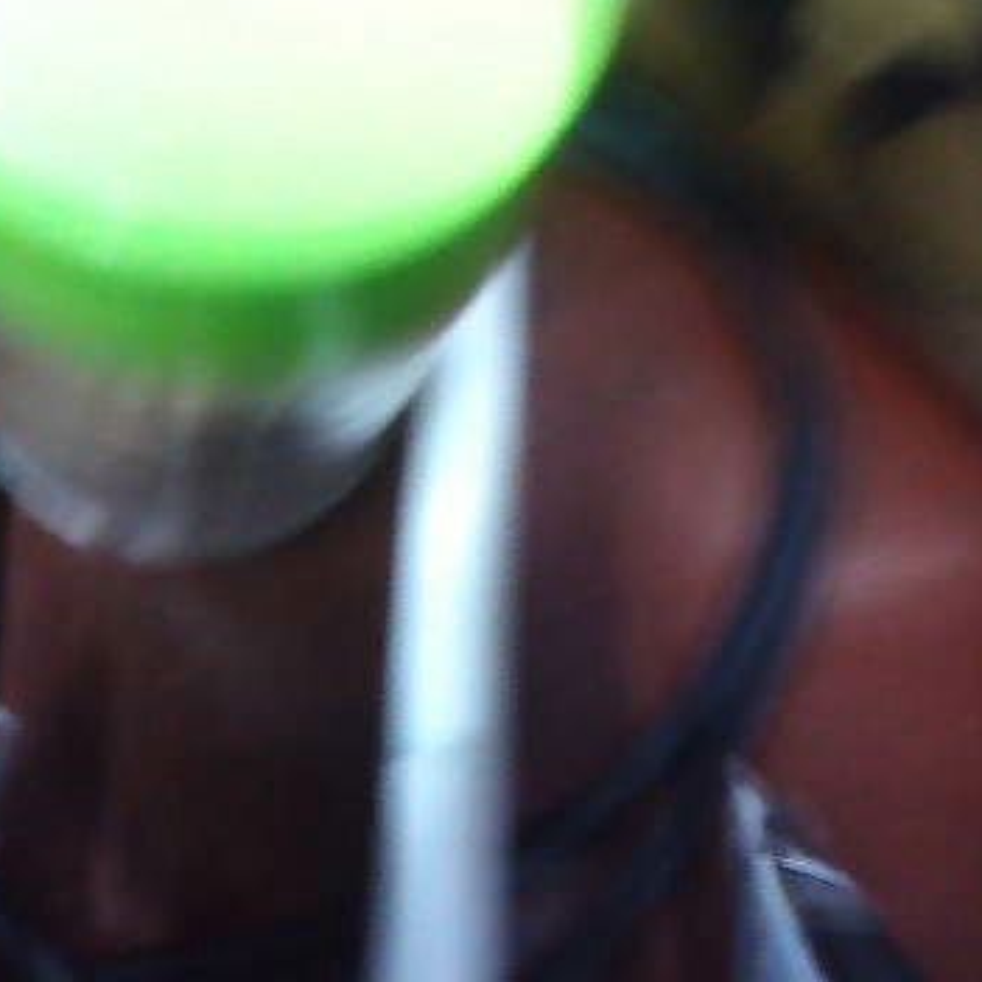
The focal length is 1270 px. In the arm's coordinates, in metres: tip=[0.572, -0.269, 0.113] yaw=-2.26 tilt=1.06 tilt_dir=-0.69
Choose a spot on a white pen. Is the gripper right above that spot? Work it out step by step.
White pen: at (454, 619)
Where the gripper would land: (373, 885)
Gap right in the image: about 0.007 m
Gap up in the image: about 0.024 m
Image right, in the arm's axes = (cos(yaw), sin(yaw)) = (cos(-2.26), sin(-2.26)) = (-0.636, -0.772)
Image up, in the arm's axes = (-sin(yaw), cos(yaw)) = (0.772, -0.636)
Move = gap right * image right + gap up * image up = 0.007 * (-0.636, -0.772) + 0.024 * (0.772, -0.636) = (0.014, -0.021) m
New position = tip + move = (0.572, -0.269) + (0.014, -0.021) = (0.586, -0.290) m
Length of the move = sqrt(0.014^2 + (-0.021)^2) = 0.025 m
Lined up (within 0.02 m)? 0.025 >= 0.02, so no
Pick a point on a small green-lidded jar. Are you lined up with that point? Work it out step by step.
Small green-lidded jar: at (216, 6)
Where the gripper would land: (373, 885)
Gap right in the image: about -0.008 m
Gap up in the image: about 0.038 m
Image right, in the arm's axes = (cos(yaw), sin(yaw)) = (cos(-2.26), sin(-2.26)) = (-0.636, -0.772)
Image up, in the arm's axes = (-sin(yaw), cos(yaw)) = (0.772, -0.636)
Move = gap right * image right + gap up * image up = -0.008 * (-0.636, -0.772) + 0.038 * (0.772, -0.636) = (0.034, -0.018) m
New position = tip + move = (0.572, -0.269) + (0.034, -0.018) = (0.606, -0.287) m
Length of the move = sqrt(0.034^2 + (-0.018)^2) = 0.038 m
Lined up (within 0.02 m)? 0.038 >= 0.02, so no
